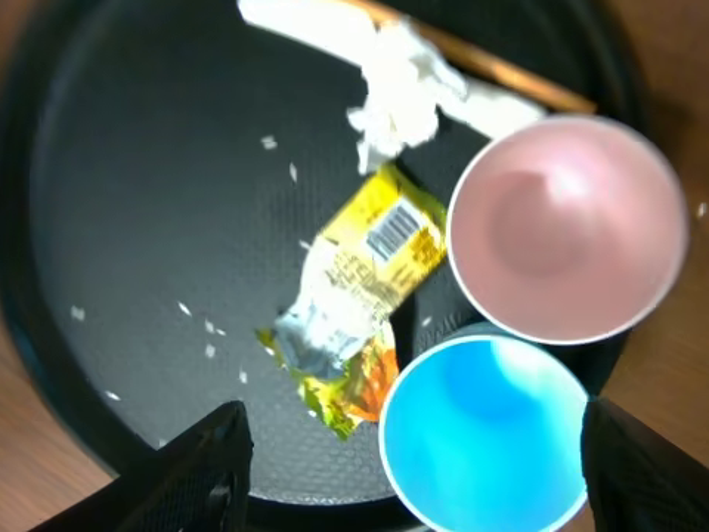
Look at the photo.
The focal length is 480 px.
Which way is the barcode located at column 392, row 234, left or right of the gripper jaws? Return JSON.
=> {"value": "left"}
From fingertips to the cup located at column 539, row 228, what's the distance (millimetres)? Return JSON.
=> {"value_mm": 150}
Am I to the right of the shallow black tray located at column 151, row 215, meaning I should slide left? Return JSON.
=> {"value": true}
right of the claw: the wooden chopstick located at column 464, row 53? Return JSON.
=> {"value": true}
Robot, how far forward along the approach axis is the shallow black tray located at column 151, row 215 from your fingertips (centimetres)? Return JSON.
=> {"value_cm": 18.9}
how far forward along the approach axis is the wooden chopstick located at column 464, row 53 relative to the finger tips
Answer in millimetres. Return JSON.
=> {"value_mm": 183}
